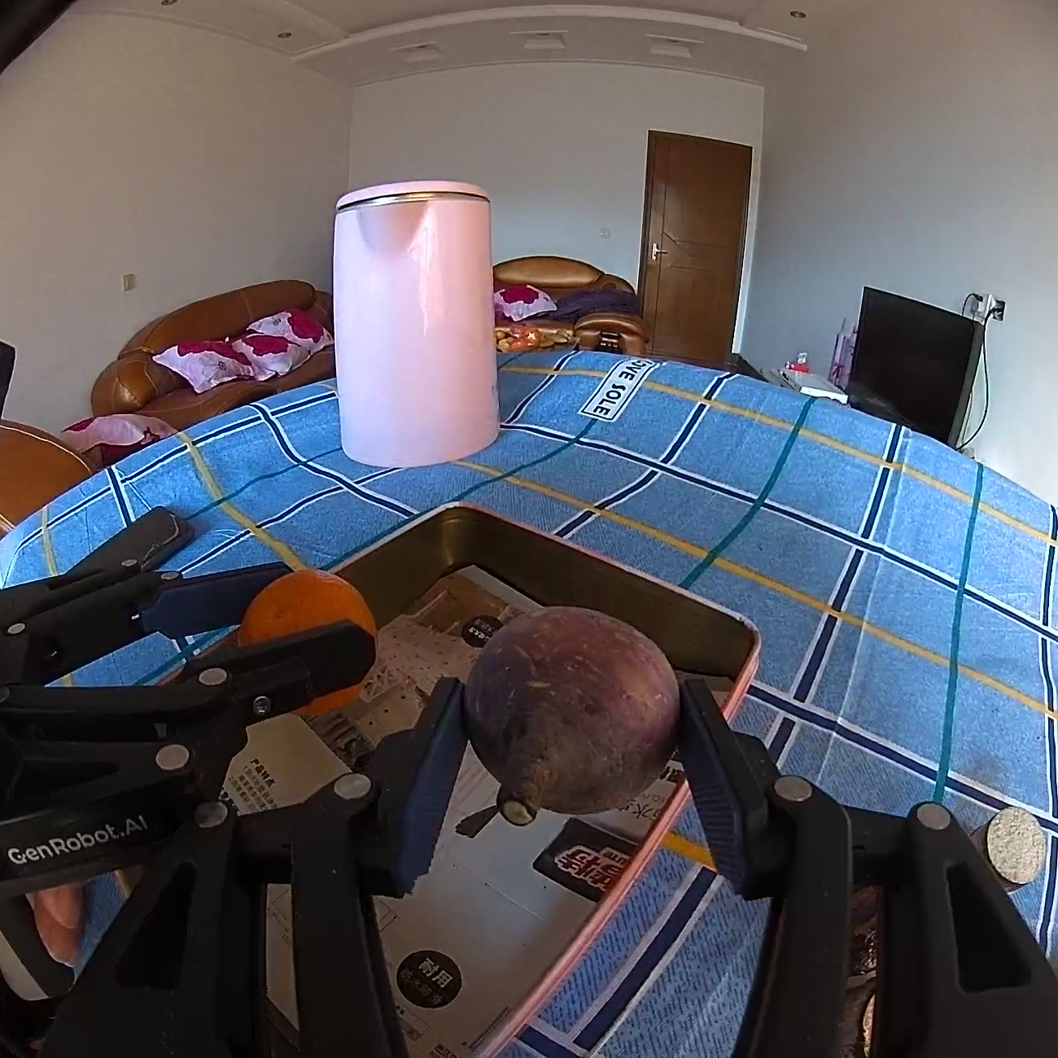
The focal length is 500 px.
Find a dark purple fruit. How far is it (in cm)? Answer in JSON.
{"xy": [573, 709], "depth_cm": 9.5}
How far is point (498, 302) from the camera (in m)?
3.08
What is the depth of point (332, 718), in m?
0.17
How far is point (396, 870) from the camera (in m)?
0.06
